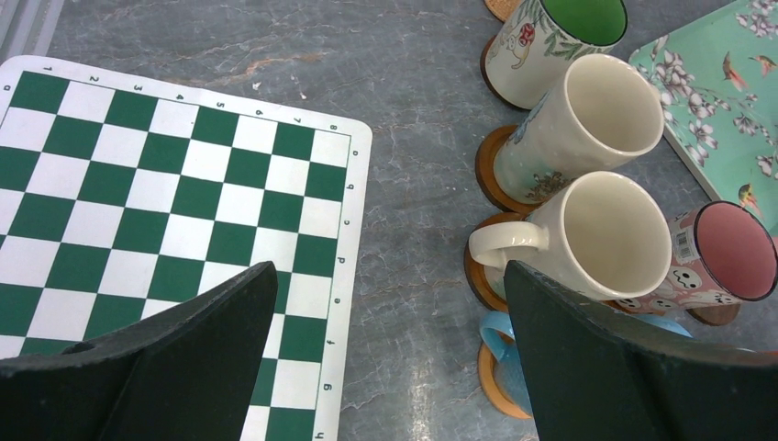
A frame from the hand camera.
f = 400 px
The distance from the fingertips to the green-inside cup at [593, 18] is 15.9 inches.
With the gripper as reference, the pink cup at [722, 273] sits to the right.
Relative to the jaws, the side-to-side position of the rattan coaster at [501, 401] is 3.9 inches to the right.
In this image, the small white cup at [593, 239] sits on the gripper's right.
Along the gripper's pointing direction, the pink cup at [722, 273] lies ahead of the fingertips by 3.8 inches.
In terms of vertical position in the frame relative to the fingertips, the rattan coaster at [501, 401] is further down.
